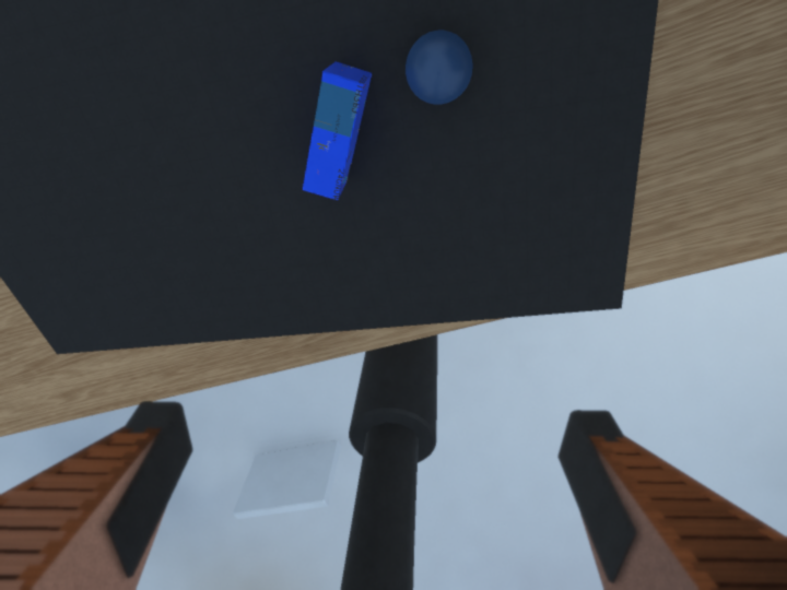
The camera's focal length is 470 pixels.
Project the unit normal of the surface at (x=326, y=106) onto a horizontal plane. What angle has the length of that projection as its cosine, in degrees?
90
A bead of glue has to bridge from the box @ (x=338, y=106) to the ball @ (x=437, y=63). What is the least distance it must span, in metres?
0.02
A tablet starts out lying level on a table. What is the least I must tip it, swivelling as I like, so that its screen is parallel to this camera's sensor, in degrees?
34
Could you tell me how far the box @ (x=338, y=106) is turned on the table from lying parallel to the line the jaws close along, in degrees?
77
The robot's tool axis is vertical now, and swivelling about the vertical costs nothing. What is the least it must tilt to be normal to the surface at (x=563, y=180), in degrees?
0
